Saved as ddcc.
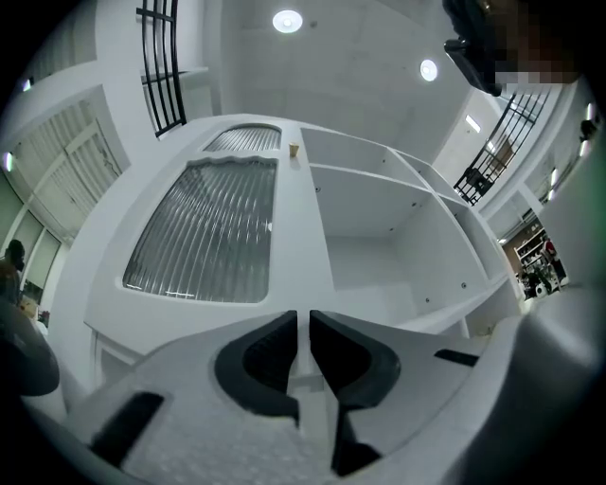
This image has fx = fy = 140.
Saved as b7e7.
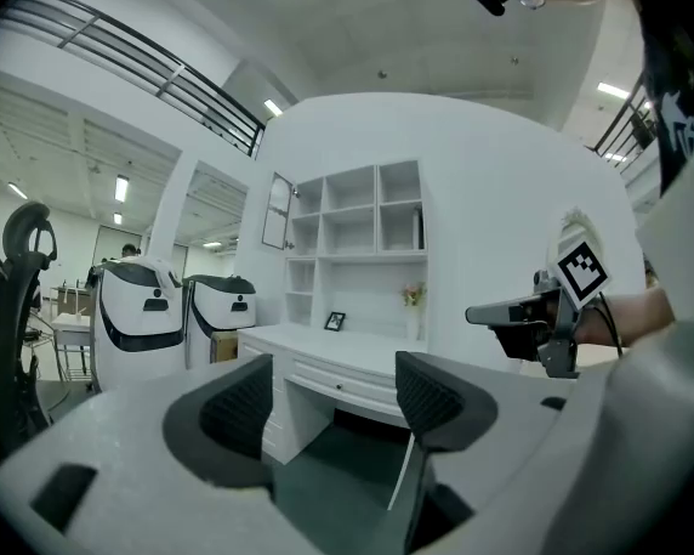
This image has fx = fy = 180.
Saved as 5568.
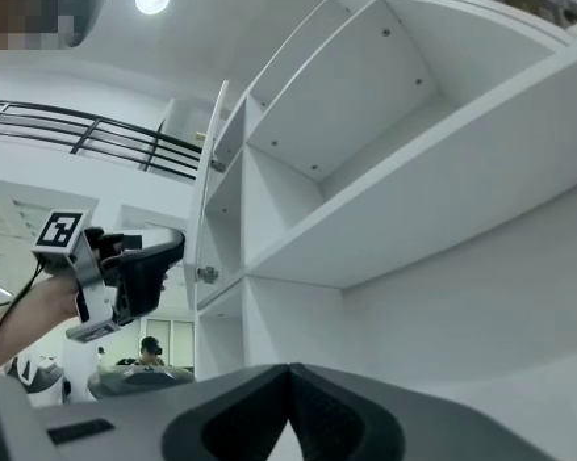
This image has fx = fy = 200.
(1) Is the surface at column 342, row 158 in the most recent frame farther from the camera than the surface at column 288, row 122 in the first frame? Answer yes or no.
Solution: Yes.
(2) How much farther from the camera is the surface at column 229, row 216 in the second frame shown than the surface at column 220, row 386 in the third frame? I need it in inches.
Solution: 133.9 inches.
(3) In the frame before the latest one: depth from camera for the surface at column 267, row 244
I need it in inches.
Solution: 45.5 inches.
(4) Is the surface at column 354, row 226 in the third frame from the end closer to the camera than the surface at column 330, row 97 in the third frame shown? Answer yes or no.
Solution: No.
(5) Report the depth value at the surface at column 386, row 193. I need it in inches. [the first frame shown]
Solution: 13.4 inches.
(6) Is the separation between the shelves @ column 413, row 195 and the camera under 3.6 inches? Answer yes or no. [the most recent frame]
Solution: No.
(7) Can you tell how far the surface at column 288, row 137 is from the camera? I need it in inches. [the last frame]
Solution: 17.7 inches.
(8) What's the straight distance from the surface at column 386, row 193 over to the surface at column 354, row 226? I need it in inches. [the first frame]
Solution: 5.9 inches.
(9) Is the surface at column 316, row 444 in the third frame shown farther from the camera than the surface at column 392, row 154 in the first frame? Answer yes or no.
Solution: No.
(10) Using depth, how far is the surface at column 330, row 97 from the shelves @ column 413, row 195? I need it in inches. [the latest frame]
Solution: 12.8 inches.
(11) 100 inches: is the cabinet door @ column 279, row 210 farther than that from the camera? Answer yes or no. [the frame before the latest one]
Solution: No.
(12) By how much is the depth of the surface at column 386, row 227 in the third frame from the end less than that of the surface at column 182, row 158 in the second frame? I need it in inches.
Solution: 31.5 inches.
